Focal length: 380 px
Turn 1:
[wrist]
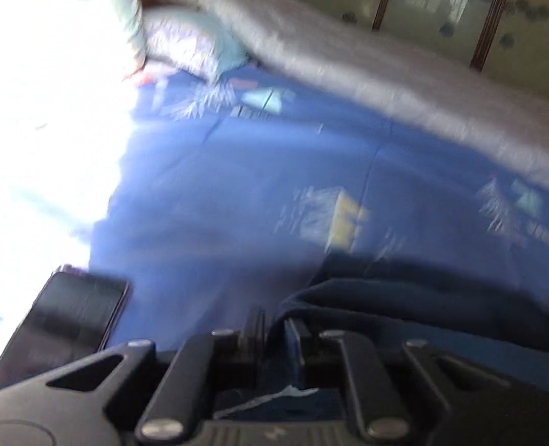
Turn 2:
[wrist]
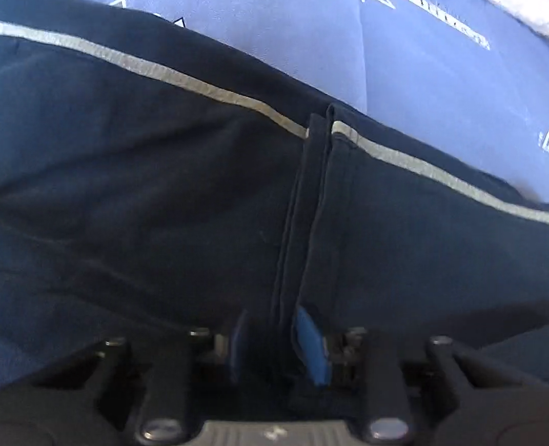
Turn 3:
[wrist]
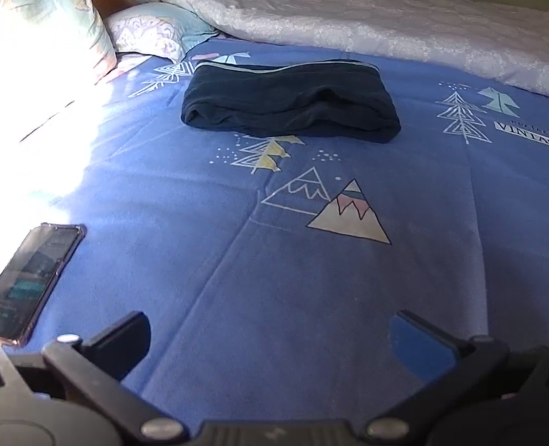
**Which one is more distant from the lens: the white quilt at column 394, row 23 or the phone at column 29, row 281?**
That's the white quilt.

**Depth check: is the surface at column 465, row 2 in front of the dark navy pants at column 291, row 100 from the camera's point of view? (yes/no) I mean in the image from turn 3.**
no

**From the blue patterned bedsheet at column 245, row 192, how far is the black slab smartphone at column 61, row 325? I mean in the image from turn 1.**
Best guess: 268 mm.

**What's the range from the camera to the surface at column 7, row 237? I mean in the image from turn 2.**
Close to 135 mm.

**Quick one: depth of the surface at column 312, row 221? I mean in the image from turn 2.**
I'd estimate 182 mm.

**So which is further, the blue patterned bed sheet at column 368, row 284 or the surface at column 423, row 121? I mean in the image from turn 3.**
Probably the surface at column 423, row 121.

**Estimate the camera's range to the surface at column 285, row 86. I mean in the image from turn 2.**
Maybe 217 mm.

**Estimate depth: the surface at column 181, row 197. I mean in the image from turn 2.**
About 169 mm from the camera.

